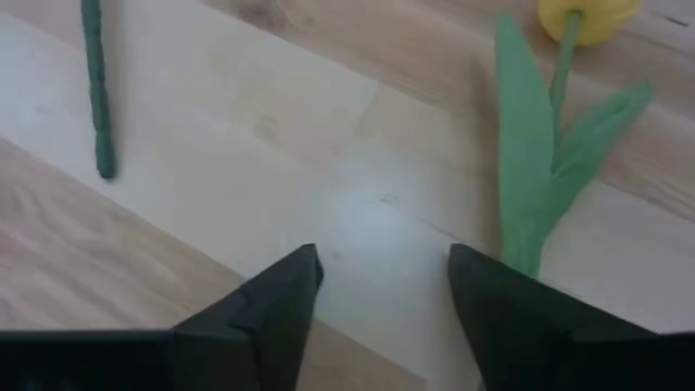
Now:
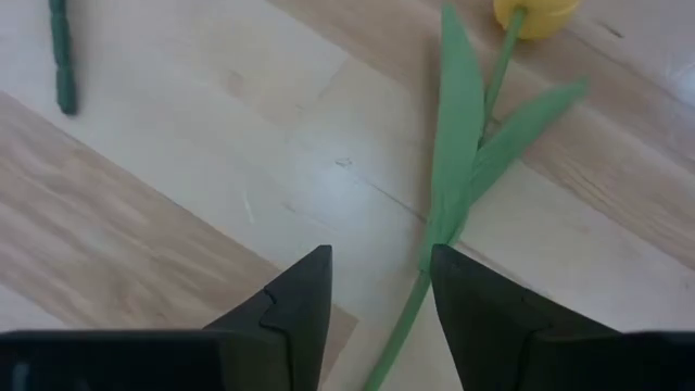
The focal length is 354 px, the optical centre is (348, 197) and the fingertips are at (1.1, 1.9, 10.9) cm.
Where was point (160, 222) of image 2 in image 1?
[194, 280]
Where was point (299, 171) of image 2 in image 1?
[338, 212]
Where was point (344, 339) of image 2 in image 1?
out of view
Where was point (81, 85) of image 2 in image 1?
[118, 147]
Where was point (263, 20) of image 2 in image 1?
[290, 59]
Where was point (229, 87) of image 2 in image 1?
[260, 131]
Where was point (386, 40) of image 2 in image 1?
[424, 67]
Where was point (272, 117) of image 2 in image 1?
[305, 158]
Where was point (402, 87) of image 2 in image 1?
[448, 114]
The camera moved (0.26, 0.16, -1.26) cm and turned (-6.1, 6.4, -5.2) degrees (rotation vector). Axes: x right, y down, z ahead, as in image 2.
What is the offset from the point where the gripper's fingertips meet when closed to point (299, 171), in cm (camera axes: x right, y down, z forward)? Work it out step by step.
In image 1: (338, 212)
Lens distortion: small
Without the rotation = (338, 212) rotated by (6.1, -6.4, 5.2) degrees = (298, 171)
Parallax in x = 298 - 299 = -1 px, too small to triangulate
Depth ≈ 12.8 cm
Right of the camera = (x - centre x) · depth / focal length = (299 - 348) · 12.8 / 354 = -1.8 cm
Down from the camera = (y - centre y) · depth / focal length = (171 - 197) · 12.8 / 354 = -0.9 cm
Offset = (right, down, depth) - fingertips = (-1.8, -0.9, 12.8) - (1.1, 1.9, 10.9) = (-2.9, -2.8, 1.9) cm
Between the fingers? no
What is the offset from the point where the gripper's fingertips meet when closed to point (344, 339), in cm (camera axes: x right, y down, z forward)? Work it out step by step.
In image 1: out of view, so can't triangulate
Depth ≈ 11.6 cm
Right of the camera = (x - centre x) · depth / focal length = (344 - 348) · 11.6 / 354 = -0.1 cm
Down from the camera = (y - centre y) · depth / focal length = (339 - 197) · 11.6 / 354 = 4.7 cm
Offset = (right, down, depth) - fingertips = (-0.1, 4.7, 11.6) - (1.1, 1.9, 10.9) = (-1.2, 2.8, 0.7) cm
Between the fingers? no
